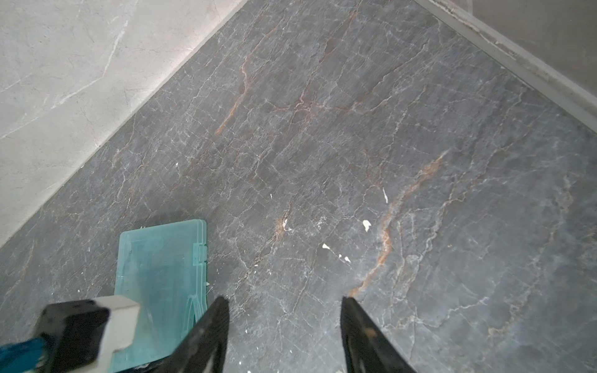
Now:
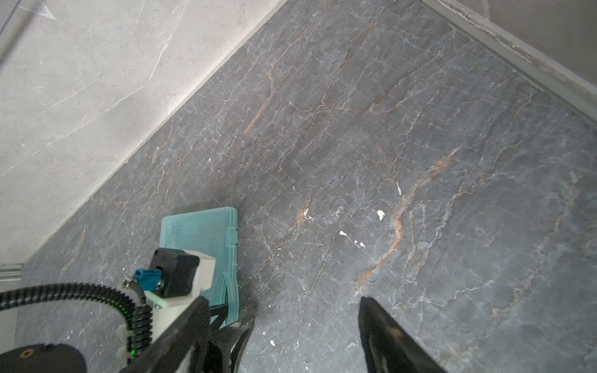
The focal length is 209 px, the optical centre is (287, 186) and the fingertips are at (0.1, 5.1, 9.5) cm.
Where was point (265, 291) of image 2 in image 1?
[241, 314]
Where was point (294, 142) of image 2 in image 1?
[271, 144]
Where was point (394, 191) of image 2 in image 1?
[381, 199]
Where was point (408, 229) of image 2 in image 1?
[396, 241]
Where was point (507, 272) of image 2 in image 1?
[503, 287]
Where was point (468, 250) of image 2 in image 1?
[461, 264]
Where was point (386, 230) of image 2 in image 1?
[372, 242]
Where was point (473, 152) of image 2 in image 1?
[463, 155]
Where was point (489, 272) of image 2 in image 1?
[483, 287]
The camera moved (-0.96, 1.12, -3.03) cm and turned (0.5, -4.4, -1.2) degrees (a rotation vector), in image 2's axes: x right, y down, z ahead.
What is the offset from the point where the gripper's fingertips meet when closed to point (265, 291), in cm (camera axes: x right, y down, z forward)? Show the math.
Same point in image 1: (241, 314)
Lens distortion: small
Without the rotation = (241, 314) rotated by (-0.5, 4.4, 1.2) degrees = (255, 314)
Shift in y = 314 - 291 = 23 px
Pixels from centre = 314 - 186 = 128 px
Depth = (focal length · move down - pixels from centre · move ahead) / shift = (209 · 1.12 - 128 · (-3.03)) / 23 = (234.08 - (-387.84)) / 23 = 621.92 / 23 = 27.0 cm
Right of the camera ≈ -2.8 cm
Down from the camera ≈ 12.6 cm
From the fingertips = (right, down, depth) - fingertips = (-2.8, 12.6, 27.0) - (0.1, 5.1, 9.5) = (-2.9, 7.5, 17.5) cm
If I closed now, would that point be between the fingertips? no
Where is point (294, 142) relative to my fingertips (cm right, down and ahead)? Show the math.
Same point in image 1: (271, 144)
Lens distortion: small
Without the rotation = (271, 144) rotated by (-0.5, 4.4, 1.2) degrees = (288, 146)
Shift in x = 288 - 294 = -6 px, too small to triangulate
Estimated depth ≈ 31.3 cm
Right of the camera ≈ 1.0 cm
Down from the camera ≈ -6.2 cm
From the fingertips = (right, down, depth) - fingertips = (1.0, -6.2, 31.3) - (0.1, 5.1, 9.5) = (0.9, -11.3, 21.8) cm
If I closed now, would that point be between the fingertips? no
